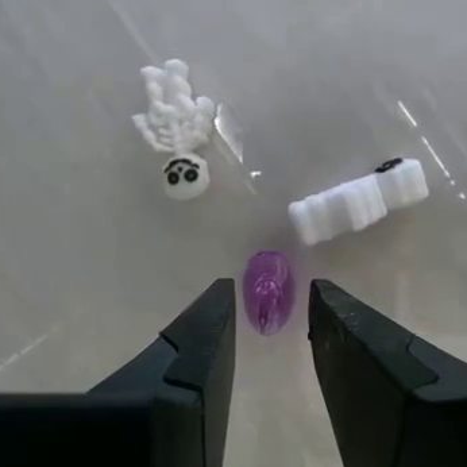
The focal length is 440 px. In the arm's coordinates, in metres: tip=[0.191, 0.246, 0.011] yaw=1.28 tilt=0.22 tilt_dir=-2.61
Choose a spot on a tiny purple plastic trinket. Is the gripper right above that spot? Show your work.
Tiny purple plastic trinket: pixel (267, 278)
Spot straight below the gripper: (285, 298)
Error right in the image: about -0.004 m
Error up in the image: about 0.004 m
Image right, in the arm's axes = (cos(yaw), sin(yaw)) = (cos(1.28), sin(1.28)) = (0.287, 0.958)
Image up, in the arm's axes = (-sin(yaw), cos(yaw)) = (-0.958, 0.287)
Move = error right * image right + error up * image up = -0.004 * (0.287, 0.958) + 0.004 * (-0.958, 0.287) = (-0.005, -0.003) m
New position = tip + move = (0.191, 0.246) + (-0.005, -0.003) = (0.186, 0.243) m
Length of the move = sqrt((-0.005)^2 + (-0.003)^2) = 0.006 m
Lined up (within 0.02 m)? 0.006 < 0.02, so yes
